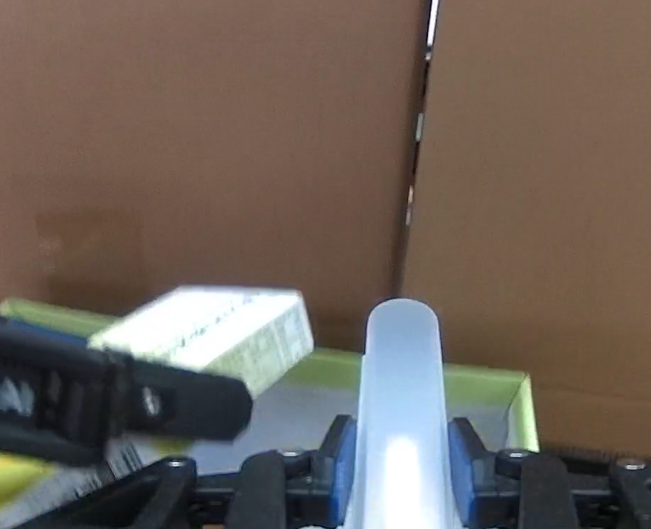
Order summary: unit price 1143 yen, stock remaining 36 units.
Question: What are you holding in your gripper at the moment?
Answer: A whitish translucent, round-ended object

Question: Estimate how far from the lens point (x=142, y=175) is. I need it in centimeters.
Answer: 23.8

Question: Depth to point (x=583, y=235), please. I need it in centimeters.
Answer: 20.5

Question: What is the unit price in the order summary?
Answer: 1143 yen

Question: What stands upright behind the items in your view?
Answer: Brown cardboard panels

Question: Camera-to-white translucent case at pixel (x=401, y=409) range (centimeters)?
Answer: 13.2

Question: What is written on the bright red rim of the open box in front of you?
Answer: The rim is green, not red

